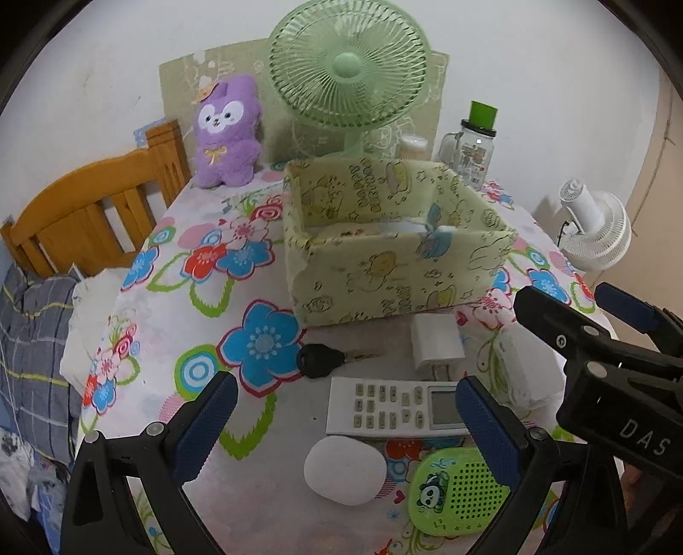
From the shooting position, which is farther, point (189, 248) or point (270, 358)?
point (189, 248)

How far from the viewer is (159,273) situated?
0.28 meters

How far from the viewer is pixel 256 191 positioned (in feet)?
1.35

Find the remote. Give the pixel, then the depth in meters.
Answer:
(399, 408), 0.177 meters

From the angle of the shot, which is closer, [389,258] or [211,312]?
[389,258]

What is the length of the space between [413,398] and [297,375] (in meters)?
0.10

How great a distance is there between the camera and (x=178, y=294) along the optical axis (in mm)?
259

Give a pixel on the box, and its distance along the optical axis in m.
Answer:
[384, 278], 0.197 m

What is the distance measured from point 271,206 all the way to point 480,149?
395mm

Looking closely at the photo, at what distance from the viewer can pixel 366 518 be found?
137 millimetres

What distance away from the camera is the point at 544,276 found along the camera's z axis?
1.023 feet

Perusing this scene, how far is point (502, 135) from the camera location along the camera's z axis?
49.5cm

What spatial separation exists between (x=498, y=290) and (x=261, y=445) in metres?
0.30

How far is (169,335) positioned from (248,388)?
0.11m

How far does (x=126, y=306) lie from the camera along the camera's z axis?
0.24 metres

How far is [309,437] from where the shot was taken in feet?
0.58

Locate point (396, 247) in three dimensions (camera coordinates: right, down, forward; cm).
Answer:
(3.5, -3.4, 17.3)

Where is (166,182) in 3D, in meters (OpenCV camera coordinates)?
(-0.398, -0.260, 0.443)

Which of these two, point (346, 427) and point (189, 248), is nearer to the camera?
point (346, 427)

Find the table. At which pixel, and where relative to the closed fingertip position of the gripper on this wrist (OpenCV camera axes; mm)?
[170,299], offset (-200, -34, 124)
